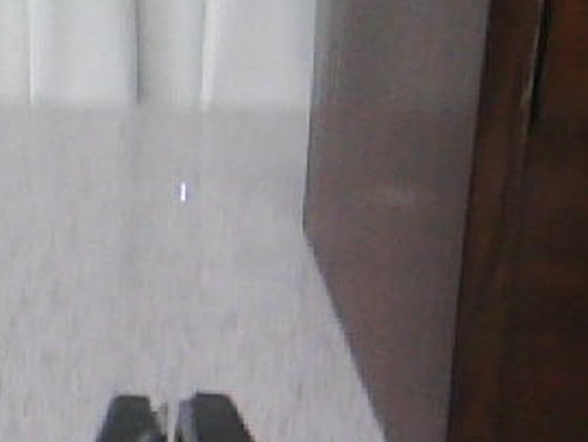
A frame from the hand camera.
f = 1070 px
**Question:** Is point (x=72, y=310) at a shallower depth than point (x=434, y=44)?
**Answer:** No.

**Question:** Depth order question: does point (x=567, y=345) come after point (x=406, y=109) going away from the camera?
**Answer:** No.

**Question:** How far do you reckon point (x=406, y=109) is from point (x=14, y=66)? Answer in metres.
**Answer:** 0.504 m.

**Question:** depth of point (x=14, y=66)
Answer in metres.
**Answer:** 0.766 m.

